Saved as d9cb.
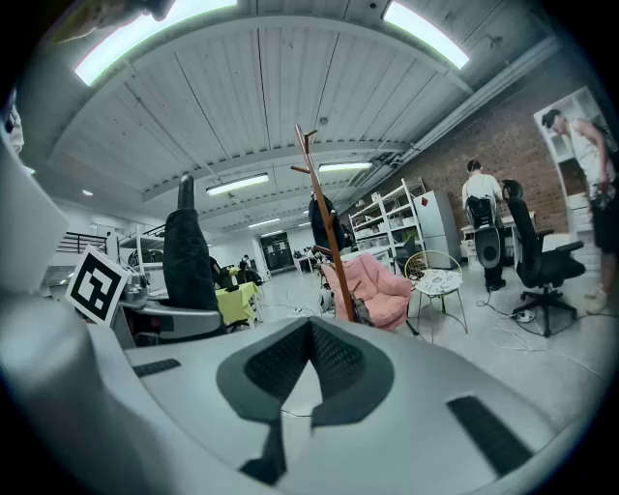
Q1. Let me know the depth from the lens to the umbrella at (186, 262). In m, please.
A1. The camera's distance to the umbrella at (186, 262) comes out to 0.16 m.

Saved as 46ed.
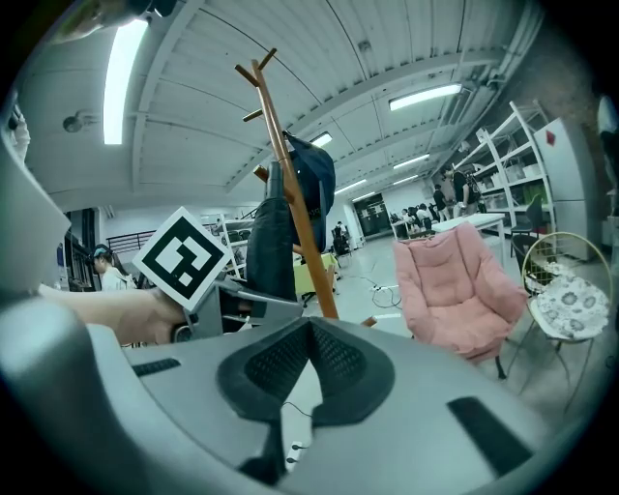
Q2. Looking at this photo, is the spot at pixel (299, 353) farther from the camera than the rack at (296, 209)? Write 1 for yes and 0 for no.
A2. 0

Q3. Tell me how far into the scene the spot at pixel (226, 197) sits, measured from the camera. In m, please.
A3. The spot at pixel (226, 197) is at a depth of 3.34 m.

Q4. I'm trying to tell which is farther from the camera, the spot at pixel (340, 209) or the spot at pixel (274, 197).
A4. In this photo, of the spot at pixel (340, 209) and the spot at pixel (274, 197), the more distant one is the spot at pixel (340, 209).

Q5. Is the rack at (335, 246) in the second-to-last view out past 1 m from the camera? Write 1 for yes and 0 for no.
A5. 0

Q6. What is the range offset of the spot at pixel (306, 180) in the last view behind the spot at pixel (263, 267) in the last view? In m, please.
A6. The spot at pixel (306, 180) in the last view is farther from the camera than the spot at pixel (263, 267) in the last view by 0.09 m.

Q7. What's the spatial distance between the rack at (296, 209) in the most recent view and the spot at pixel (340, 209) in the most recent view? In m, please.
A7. A straight line from the rack at (296, 209) in the most recent view to the spot at pixel (340, 209) in the most recent view would be 4.44 m long.

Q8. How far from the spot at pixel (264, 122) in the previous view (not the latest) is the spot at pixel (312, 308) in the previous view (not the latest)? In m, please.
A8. A straight line from the spot at pixel (312, 308) in the previous view (not the latest) to the spot at pixel (264, 122) in the previous view (not the latest) would be 2.93 m long.

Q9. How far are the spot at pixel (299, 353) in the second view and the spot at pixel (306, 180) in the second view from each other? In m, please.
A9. Measured point to point, the spot at pixel (299, 353) in the second view and the spot at pixel (306, 180) in the second view are 0.28 m apart.

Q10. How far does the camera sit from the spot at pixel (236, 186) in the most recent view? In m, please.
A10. The image puts the spot at pixel (236, 186) in the most recent view at a depth of 2.81 m.

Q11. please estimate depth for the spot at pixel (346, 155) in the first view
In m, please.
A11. By my estimate, the spot at pixel (346, 155) in the first view is 2.75 m from the camera.

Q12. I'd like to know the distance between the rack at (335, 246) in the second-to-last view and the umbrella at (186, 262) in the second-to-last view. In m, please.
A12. From the rack at (335, 246) in the second-to-last view to the umbrella at (186, 262) in the second-to-last view it is 0.53 m.

